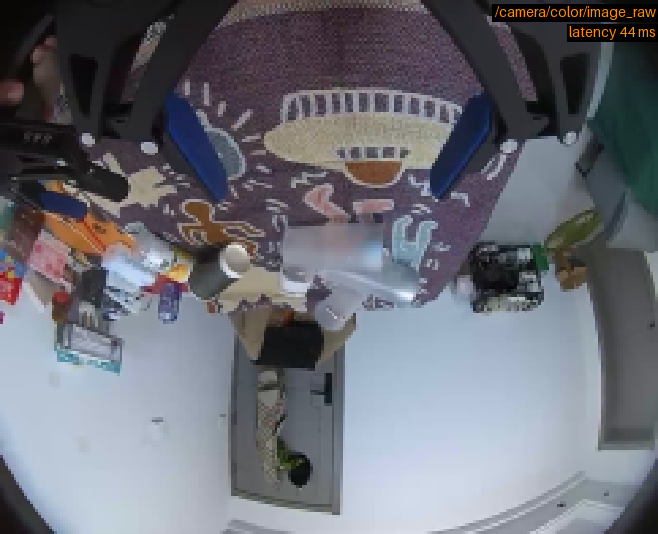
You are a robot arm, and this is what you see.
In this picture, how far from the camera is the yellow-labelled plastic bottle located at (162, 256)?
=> approx. 0.40 m
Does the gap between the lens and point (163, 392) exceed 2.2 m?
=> no
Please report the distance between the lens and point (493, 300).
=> approx. 1.58 m
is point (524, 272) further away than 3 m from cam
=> no
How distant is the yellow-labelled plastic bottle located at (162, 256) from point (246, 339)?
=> approx. 0.70 m
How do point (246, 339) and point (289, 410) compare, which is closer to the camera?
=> point (246, 339)
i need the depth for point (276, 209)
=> approx. 0.35 m
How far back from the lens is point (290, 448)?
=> approx. 1.55 m
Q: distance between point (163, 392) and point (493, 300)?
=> approx. 2.24 m
